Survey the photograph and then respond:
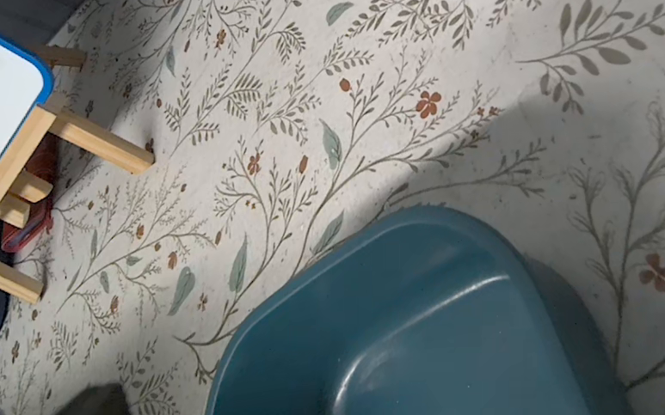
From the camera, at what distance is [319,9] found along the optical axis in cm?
35.9

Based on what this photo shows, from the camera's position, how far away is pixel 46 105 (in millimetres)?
418

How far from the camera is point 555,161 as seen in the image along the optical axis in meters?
0.23

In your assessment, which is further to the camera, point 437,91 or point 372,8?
point 372,8

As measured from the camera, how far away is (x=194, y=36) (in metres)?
0.47

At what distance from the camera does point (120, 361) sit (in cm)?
46.0

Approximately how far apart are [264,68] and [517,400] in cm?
25.5

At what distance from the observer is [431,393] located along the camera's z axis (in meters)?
0.26

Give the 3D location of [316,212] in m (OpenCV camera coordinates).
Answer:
(-0.008, 0.000, 0.333)

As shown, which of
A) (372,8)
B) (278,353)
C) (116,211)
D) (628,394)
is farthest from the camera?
(116,211)

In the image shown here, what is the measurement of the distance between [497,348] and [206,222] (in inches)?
9.21

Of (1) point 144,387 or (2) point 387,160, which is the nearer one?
(2) point 387,160

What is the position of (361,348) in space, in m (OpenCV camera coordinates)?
(0.015, 0.059, 0.286)

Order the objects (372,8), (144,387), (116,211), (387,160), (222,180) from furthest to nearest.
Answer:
(116,211)
(144,387)
(222,180)
(372,8)
(387,160)

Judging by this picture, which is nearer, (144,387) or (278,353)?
(278,353)

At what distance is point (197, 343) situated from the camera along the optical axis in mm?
396

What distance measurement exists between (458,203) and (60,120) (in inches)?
12.39

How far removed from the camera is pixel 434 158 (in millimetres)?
277

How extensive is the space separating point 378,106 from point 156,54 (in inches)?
10.99

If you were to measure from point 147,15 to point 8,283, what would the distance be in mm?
247

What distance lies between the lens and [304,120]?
35.3cm

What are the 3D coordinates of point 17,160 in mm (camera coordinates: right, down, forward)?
(-218, -36, 437)
